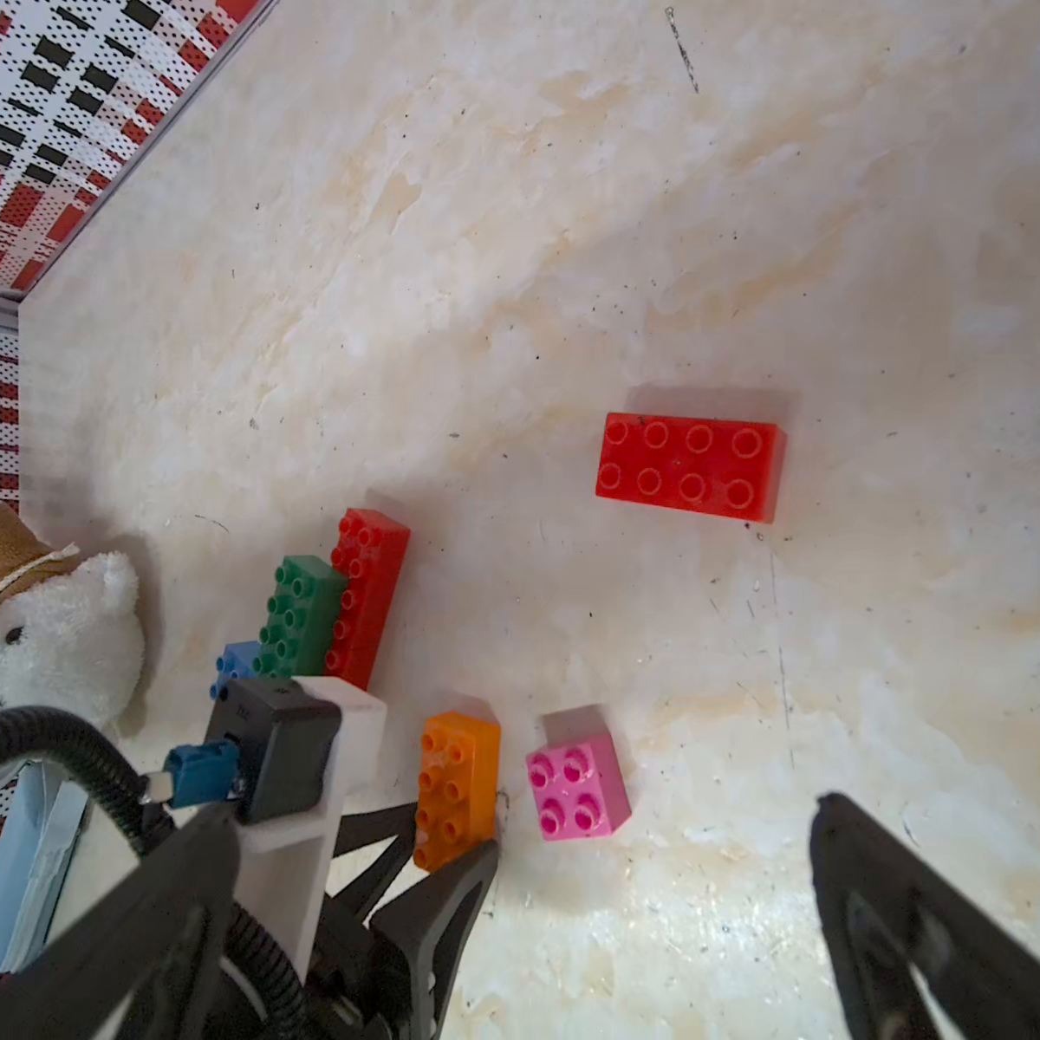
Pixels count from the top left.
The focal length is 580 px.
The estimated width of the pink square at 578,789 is 3.6 cm.
